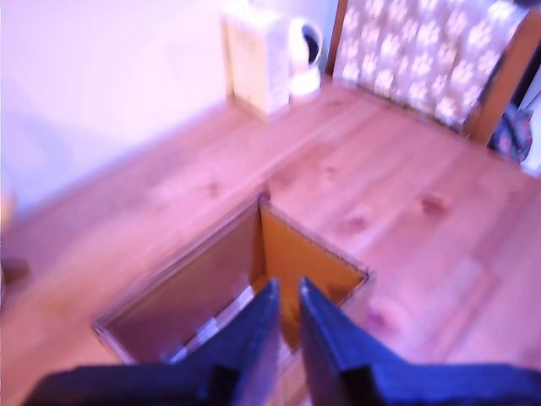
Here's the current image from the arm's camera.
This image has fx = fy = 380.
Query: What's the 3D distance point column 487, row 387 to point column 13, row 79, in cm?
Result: Around 52 cm, point to point.
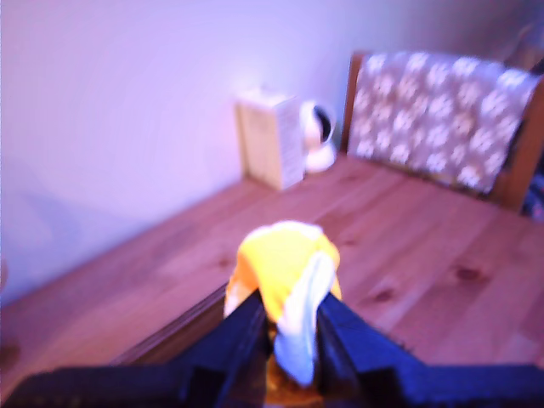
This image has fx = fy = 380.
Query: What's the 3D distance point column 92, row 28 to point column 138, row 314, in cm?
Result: Around 31 cm, point to point.
